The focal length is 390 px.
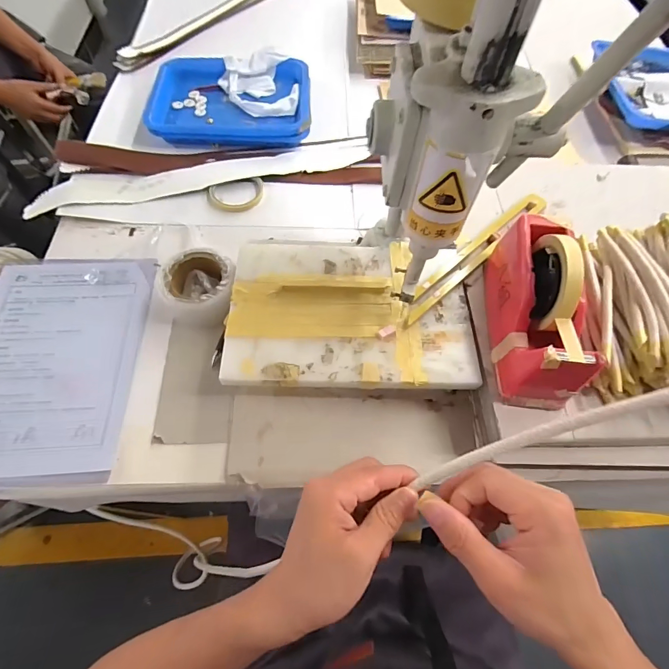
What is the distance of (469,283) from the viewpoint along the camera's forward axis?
1.683 feet

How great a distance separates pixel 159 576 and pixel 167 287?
2.788 ft

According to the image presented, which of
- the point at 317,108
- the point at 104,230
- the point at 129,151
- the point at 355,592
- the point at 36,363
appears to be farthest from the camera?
the point at 317,108

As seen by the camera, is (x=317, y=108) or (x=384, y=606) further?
(x=317, y=108)

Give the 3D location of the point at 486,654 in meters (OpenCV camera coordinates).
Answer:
(0.195, 0.411, 0.503)

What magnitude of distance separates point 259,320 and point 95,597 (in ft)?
3.157

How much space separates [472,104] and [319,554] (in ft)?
0.999

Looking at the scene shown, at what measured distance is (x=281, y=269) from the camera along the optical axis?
1.675 feet

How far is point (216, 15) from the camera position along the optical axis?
2.901 ft

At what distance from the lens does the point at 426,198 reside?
32.2 cm

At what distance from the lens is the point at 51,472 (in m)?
0.426

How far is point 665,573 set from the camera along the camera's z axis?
1.374 metres

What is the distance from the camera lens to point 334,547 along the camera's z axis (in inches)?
10.11

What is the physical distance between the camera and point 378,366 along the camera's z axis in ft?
1.477

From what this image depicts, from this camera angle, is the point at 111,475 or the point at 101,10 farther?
the point at 101,10

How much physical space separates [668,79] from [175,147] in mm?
920

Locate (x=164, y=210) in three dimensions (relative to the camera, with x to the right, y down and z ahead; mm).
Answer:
(-267, -195, 614)

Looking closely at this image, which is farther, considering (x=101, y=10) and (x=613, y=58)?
(x=101, y=10)

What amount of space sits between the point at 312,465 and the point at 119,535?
83.4 centimetres

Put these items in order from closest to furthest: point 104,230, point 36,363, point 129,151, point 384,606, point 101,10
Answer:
point 36,363 < point 384,606 < point 104,230 < point 129,151 < point 101,10

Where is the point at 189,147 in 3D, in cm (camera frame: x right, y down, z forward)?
(-25.4, -32.8, 68.7)

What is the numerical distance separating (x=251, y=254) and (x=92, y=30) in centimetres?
205.2

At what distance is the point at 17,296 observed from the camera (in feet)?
1.732
